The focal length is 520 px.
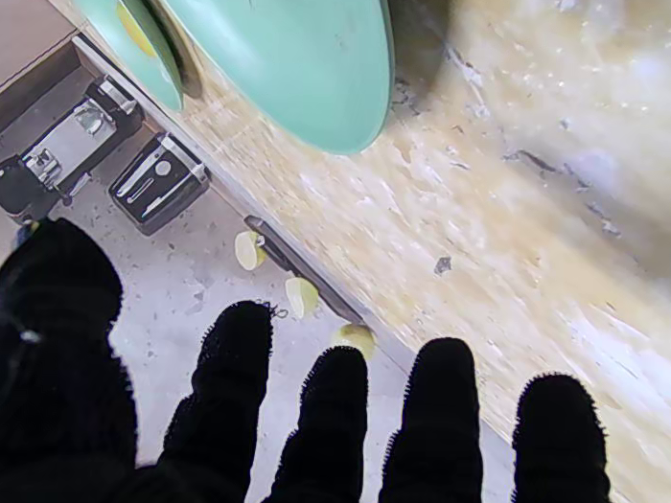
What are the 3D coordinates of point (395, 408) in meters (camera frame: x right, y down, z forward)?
(0.058, 0.158, 0.527)

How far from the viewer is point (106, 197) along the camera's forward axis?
0.631 m

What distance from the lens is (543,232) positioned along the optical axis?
0.645 ft

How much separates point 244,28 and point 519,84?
136mm

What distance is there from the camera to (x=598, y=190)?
0.161 metres

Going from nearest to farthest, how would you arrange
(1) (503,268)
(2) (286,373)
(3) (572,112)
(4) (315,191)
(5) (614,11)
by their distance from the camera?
1. (5) (614,11)
2. (3) (572,112)
3. (1) (503,268)
4. (4) (315,191)
5. (2) (286,373)

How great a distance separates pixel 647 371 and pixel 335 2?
0.174m

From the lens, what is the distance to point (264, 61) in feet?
0.798

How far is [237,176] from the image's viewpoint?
22.13 inches

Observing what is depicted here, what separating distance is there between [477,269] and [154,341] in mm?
422

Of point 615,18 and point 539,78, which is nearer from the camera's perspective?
point 615,18

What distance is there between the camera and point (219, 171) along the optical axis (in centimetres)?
60.6

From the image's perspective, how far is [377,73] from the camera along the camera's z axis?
0.167 m

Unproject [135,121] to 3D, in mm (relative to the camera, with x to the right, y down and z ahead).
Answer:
(-258, -168, 660)

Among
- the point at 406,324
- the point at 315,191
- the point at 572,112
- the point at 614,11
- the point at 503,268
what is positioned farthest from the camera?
the point at 406,324

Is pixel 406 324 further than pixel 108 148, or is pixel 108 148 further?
pixel 108 148

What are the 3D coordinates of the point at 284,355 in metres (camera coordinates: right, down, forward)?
(-0.056, 0.112, 0.554)

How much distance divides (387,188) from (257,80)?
8.3cm

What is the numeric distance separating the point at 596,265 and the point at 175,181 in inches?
20.98

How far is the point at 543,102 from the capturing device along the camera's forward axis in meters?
0.154

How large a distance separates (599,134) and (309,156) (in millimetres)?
208

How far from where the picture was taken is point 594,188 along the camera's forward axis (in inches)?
6.38

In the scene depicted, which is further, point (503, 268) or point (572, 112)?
point (503, 268)
